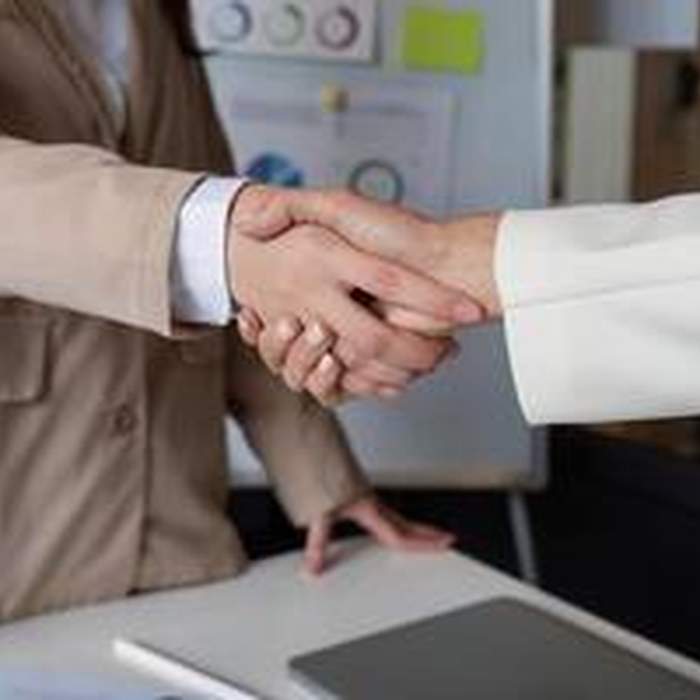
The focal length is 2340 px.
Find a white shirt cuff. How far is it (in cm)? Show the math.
Pixel: (204, 253)
Endpoints: (197, 320), (211, 180)
Span in the image = sqrt((211 - 197)**2 + (320 - 180)**2) = 141 px
Actual span ~ 9.7 cm
Depth = focal length * actual span / span in the image = 2340 * 9.7 / 141 = 161.0 cm
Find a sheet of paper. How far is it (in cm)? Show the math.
Pixel: (344, 138)
Endpoints: (225, 120), (449, 155)
Span in the image = sqrt((449 - 225)**2 + (155 - 120)**2) = 227 px
Actual span ~ 28.0 cm
Depth = focal length * actual span / span in the image = 2340 * 28.0 / 227 = 288.6 cm
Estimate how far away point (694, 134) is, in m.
3.351
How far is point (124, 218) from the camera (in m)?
1.587
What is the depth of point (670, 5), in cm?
293.8
